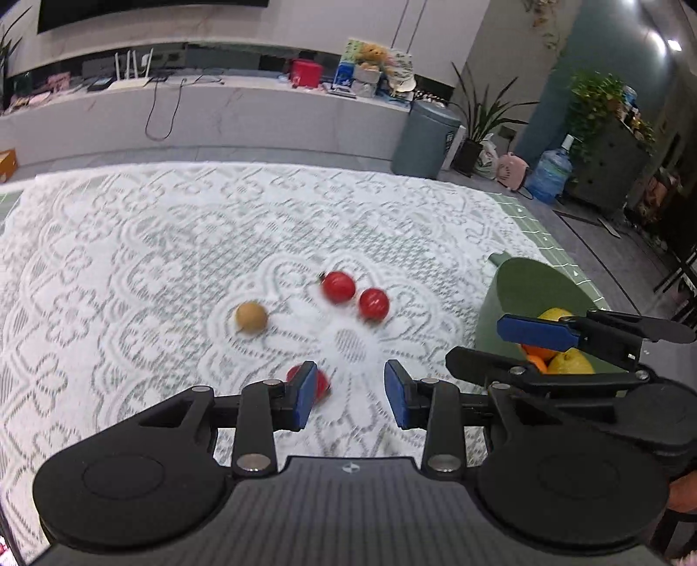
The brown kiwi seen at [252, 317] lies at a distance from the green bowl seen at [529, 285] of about 0.31 meters.
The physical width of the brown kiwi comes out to 0.03 meters.
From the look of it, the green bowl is 0.35 meters from the camera.
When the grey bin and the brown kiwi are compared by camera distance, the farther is the grey bin.
